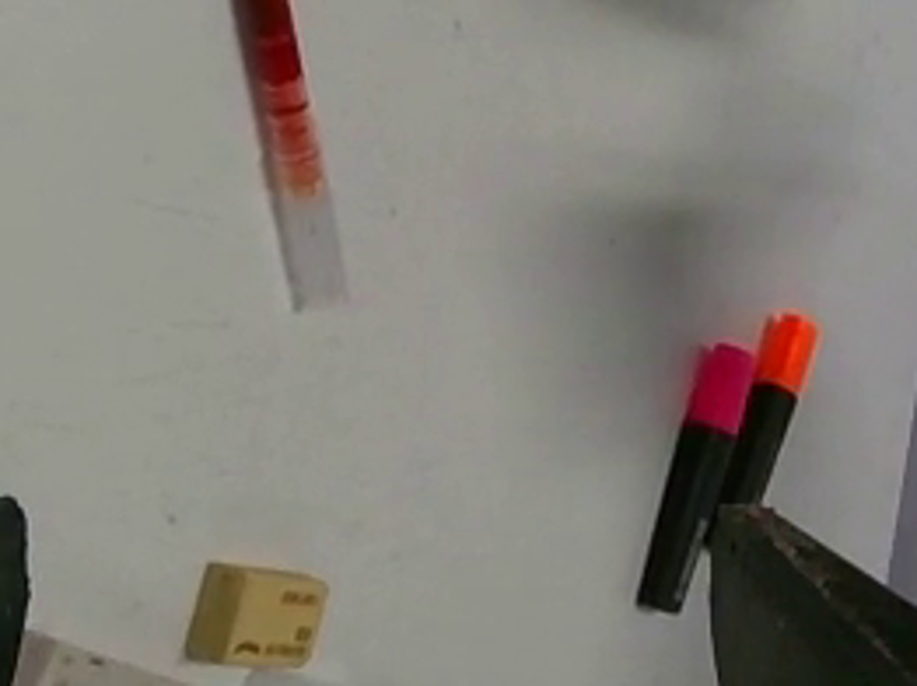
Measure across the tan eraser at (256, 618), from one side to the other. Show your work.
Actual size ~ 2.3 cm
Edge pixels: (250, 664), (264, 567)
Size in the image = sqrt((264 - 250)**2 + (664 - 567)**2) = 98 px
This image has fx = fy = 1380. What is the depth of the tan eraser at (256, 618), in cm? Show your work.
Distance from the camera = focal length * actual size / size in the image = 1380 * 2.3 / 98 = 32.4 cm
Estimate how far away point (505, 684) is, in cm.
44.8
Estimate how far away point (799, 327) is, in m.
0.581
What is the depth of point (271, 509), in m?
0.335
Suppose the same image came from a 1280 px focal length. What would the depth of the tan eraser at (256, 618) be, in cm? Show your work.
Distance from the camera = focal length * actual size / size in the image = 1280 * 2.3 / 98 = 30.0 cm
